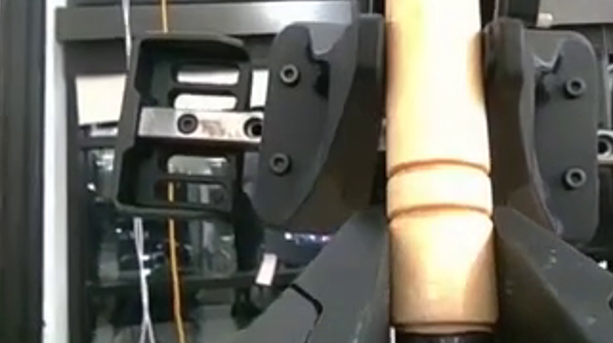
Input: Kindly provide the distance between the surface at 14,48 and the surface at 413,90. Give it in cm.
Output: Around 64.4 cm.
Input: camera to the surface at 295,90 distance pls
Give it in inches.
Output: Around 6.3 in.
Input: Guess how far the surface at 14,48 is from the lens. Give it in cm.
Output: Around 65.6 cm.
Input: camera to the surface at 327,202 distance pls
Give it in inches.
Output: Around 5.1 in.
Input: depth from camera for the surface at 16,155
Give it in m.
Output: Around 0.654 m.
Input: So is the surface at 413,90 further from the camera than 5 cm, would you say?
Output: Yes.
